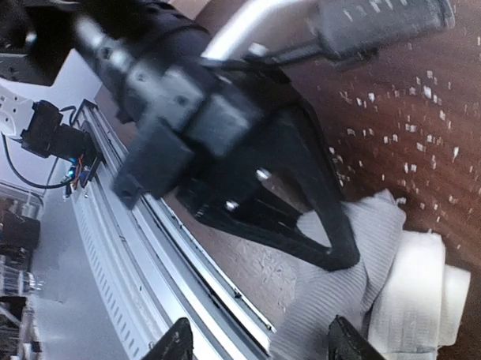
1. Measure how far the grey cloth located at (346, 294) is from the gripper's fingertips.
Looks like 4.0 cm.
